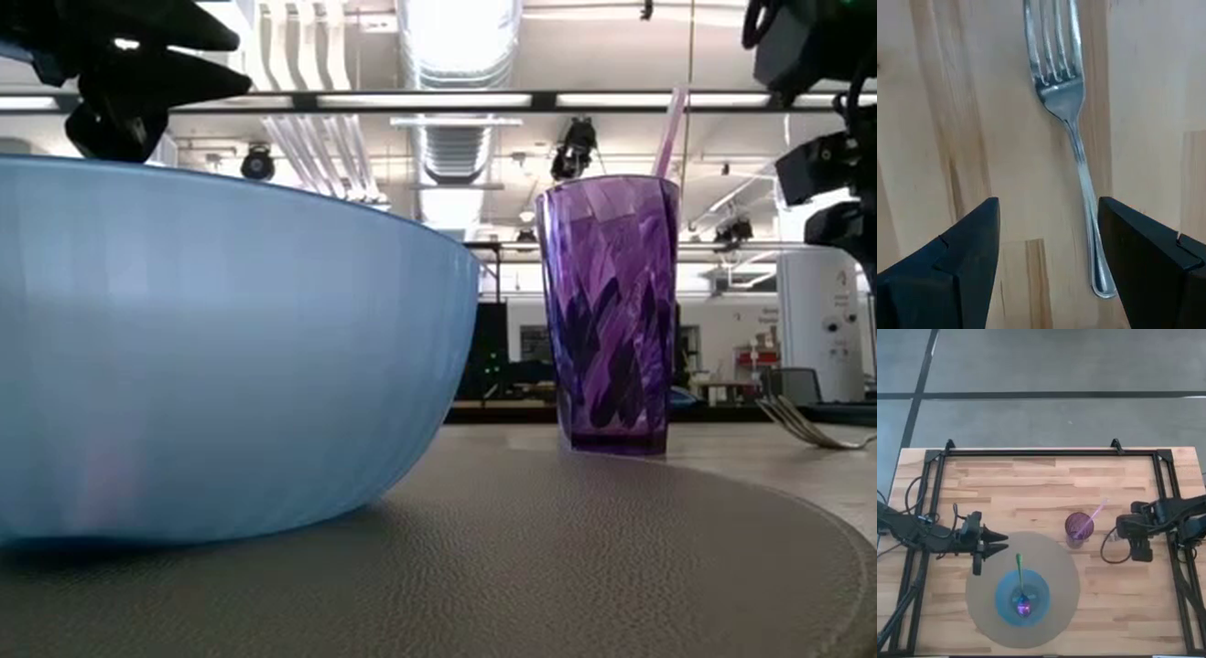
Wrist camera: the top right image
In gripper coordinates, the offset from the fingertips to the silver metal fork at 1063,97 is 0.01 metres to the right, 0.03 metres up and 0.07 metres forward.
